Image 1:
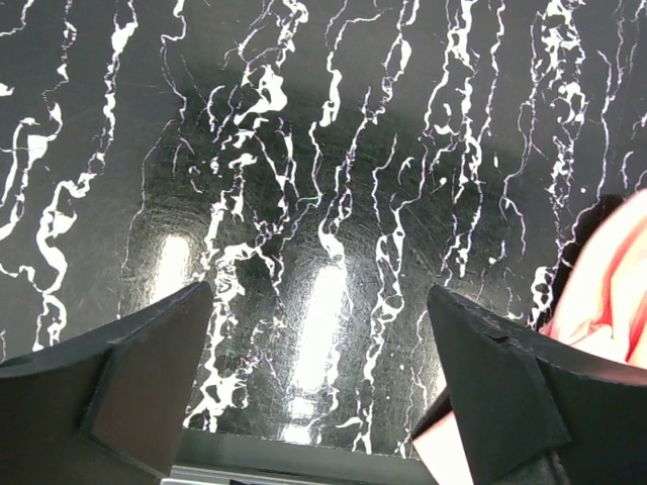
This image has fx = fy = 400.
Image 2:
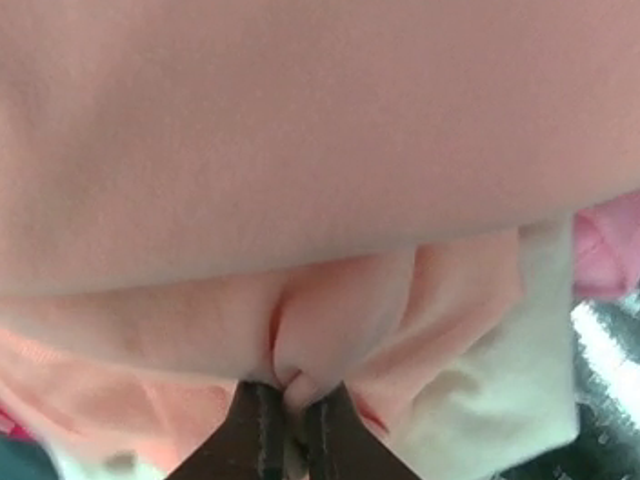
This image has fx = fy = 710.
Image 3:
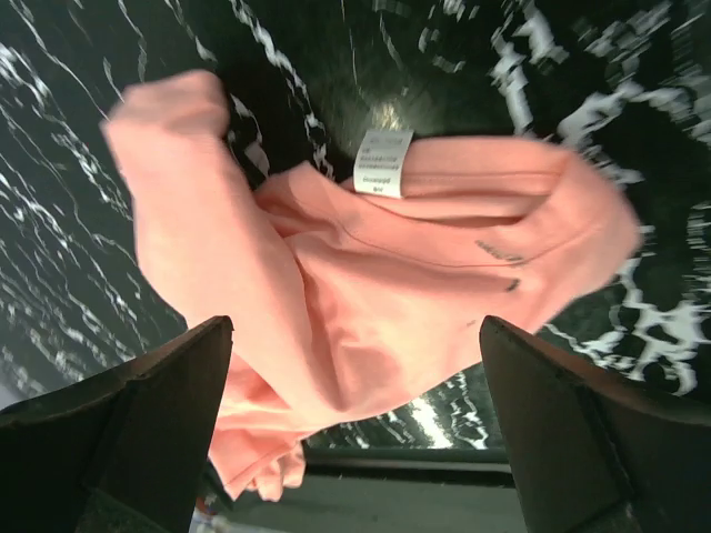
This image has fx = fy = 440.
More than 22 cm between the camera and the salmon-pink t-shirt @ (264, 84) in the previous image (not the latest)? No.
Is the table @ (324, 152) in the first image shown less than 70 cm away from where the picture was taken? Yes.
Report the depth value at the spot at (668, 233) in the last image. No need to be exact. From the look of it, the spot at (668, 233) in the last image is 19 cm from the camera.
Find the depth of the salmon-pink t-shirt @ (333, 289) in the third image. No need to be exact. Seen from the camera, the salmon-pink t-shirt @ (333, 289) in the third image lies at a depth of 23 cm.
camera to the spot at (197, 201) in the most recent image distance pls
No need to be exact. Looking through the camera, the spot at (197, 201) in the most recent image is about 20 cm away.
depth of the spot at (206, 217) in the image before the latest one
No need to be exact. The distance from the camera to the spot at (206, 217) in the image before the latest one is 10 cm.
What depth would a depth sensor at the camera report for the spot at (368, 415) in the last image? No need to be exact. The camera is separated from the spot at (368, 415) in the last image by 26 cm.
